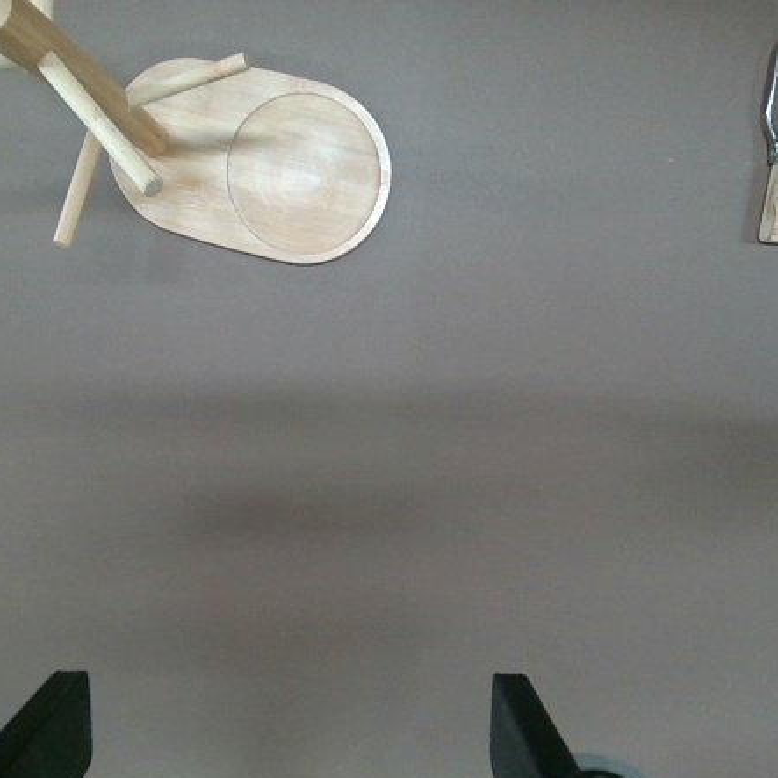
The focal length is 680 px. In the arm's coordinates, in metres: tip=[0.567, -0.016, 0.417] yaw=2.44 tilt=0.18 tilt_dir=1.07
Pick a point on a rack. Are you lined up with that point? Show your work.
Rack: at (278, 165)
Spot straight below the gripper: (306, 370)
Error right in the image: about -0.017 m
Error up in the image: about 0.161 m
Image right, in the arm's axes = (cos(yaw), sin(yaw)) = (cos(2.44), sin(2.44)) = (-0.764, 0.645)
Image up, in the arm's axes = (-sin(yaw), cos(yaw)) = (-0.645, -0.764)
Move = error right * image right + error up * image up = -0.017 * (-0.764, 0.645) + 0.161 * (-0.645, -0.764) = (-0.091, -0.134) m
New position = tip + move = (0.567, -0.016) + (-0.091, -0.134) = (0.476, -0.150) m
Length of the move = sqrt((-0.091)^2 + (-0.134)^2) = 0.162 m
Lined up (within 0.02 m)? 0.162 >= 0.02, so no
